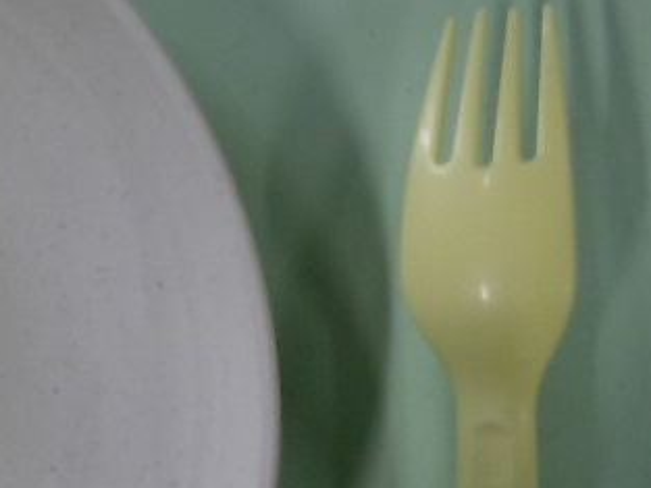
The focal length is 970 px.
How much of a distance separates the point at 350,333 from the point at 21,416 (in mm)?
61

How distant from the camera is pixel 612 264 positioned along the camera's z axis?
0.16m

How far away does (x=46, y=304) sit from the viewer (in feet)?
0.57

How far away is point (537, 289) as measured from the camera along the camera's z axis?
0.487 ft

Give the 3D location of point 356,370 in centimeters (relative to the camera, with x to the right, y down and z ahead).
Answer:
(0.5, 2.2, 16.8)

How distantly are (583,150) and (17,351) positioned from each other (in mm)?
105

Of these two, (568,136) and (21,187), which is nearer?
(568,136)

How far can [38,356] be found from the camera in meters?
0.18

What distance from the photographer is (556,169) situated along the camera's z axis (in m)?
0.15

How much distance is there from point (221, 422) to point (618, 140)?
8.2 centimetres

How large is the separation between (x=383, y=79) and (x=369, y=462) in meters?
0.07

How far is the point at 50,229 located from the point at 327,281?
4.9cm

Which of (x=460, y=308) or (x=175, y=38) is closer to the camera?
(x=460, y=308)

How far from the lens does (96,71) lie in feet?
0.55

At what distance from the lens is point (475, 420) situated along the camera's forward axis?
0.492 feet

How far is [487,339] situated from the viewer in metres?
0.15

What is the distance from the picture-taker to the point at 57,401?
17.6 cm

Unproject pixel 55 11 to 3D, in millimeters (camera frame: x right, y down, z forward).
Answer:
(-44, -38, 165)

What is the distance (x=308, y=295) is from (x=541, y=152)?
0.05 metres

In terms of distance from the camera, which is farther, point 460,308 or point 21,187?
point 21,187

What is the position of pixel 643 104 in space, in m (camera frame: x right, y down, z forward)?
(0.053, -0.023, 0.159)
